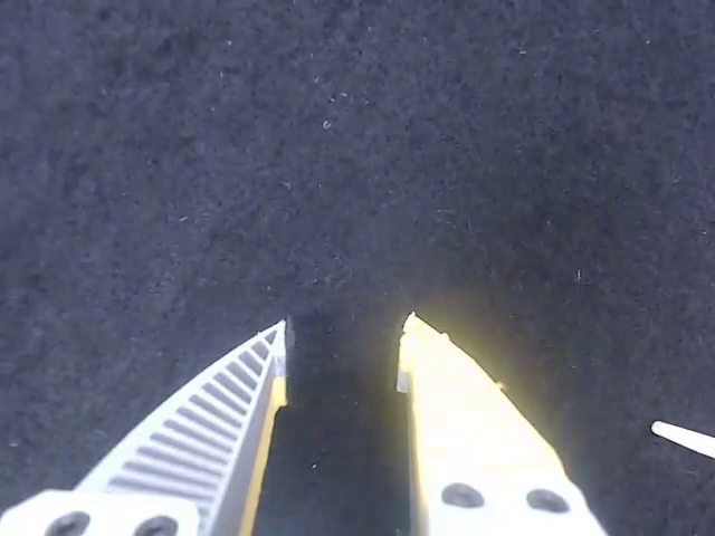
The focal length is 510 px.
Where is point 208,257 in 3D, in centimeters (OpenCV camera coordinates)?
(-3.3, -0.1, 12.3)

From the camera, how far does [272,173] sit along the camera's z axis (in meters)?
0.124

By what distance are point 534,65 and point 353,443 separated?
4.35 inches

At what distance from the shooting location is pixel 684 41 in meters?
0.143

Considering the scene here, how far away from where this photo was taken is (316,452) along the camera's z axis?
0.429 feet

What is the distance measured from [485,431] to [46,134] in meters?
0.112

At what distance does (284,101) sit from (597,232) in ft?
0.301

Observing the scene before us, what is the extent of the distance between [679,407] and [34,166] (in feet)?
0.600

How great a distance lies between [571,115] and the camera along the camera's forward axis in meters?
0.138

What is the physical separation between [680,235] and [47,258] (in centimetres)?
16.7

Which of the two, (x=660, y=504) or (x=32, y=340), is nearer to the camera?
(x=32, y=340)

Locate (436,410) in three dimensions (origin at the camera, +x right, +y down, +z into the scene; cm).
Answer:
(1.7, 2.8, 9.4)

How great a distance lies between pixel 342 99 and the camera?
0.126m

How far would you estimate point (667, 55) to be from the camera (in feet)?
0.466

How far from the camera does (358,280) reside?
0.427 ft

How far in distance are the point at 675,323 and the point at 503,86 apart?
8.4 centimetres

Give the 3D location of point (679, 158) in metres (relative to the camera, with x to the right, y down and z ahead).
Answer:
(0.095, -0.029, 0.144)

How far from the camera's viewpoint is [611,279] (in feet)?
0.468

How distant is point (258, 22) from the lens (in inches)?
4.78
